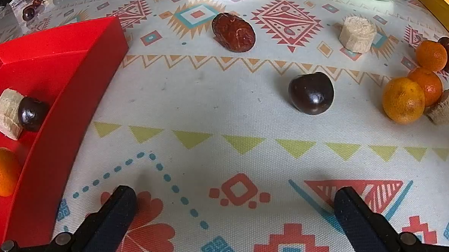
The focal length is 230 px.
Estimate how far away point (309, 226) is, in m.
0.106
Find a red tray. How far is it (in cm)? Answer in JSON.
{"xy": [59, 62], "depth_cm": 18.3}
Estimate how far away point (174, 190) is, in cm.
11.8
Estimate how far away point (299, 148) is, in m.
0.133
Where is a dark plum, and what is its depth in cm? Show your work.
Location: (310, 93)
Edges: (307, 73), (315, 115)
Span in pixels = sqrt((315 - 307)**2 + (115 - 73)**2) = 43 px
Actual span ~ 2.5 cm
Distance from the camera = focal length * actual span / span in pixels = 230 * 2.5 / 43 = 13.4 cm
